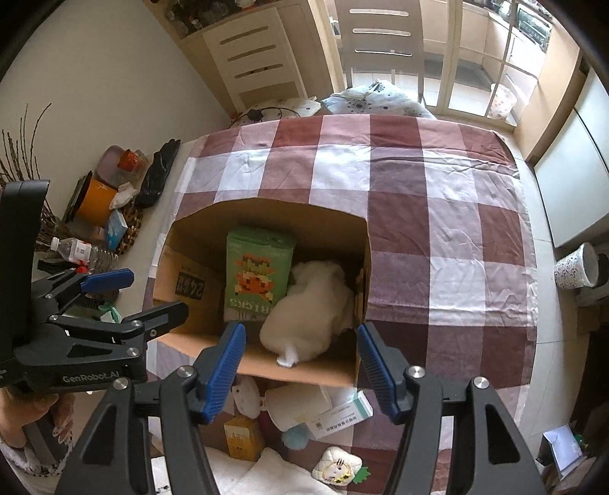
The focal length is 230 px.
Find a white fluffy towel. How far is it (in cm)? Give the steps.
Position in the image: (308, 308)
Opposite edges: (265, 348), (344, 277)
Span in the image = sqrt((344 - 265)**2 + (348 - 277)**2) = 106 px
True span ~ 12.2 cm
Distance = focal length * true span / span in the image = 230 * 12.2 / 106 = 26.5 cm
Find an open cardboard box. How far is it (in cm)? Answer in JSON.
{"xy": [198, 236], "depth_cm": 28.4}
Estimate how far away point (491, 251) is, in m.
0.274
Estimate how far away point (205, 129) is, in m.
1.025
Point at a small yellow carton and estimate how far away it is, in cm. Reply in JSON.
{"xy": [241, 437], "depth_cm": 26.4}
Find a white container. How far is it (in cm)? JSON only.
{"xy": [297, 405], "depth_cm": 27.3}
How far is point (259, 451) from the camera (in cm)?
28.1
